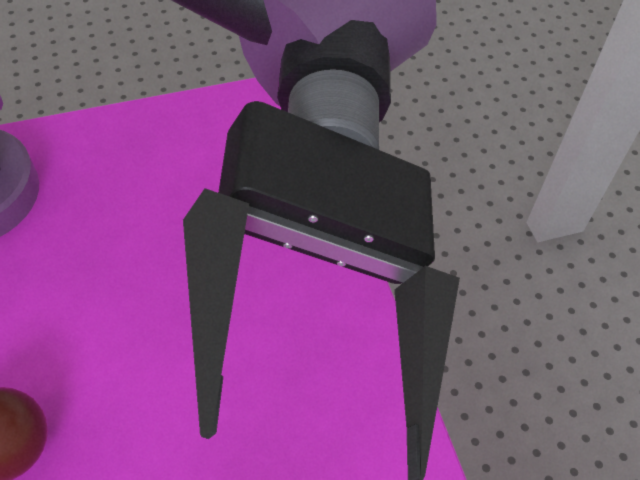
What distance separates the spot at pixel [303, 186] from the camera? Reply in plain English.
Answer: The camera is separated from the spot at pixel [303, 186] by 0.380 m.
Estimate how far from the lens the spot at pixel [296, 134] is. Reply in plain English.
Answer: In this image, the depth of the spot at pixel [296, 134] is roughly 0.397 m.
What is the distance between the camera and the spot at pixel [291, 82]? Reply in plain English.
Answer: The distance between the lens and the spot at pixel [291, 82] is 0.446 m.
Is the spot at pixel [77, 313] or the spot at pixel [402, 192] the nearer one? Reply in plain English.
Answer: When the spot at pixel [77, 313] and the spot at pixel [402, 192] are compared by distance to the camera, the closer is the spot at pixel [402, 192].
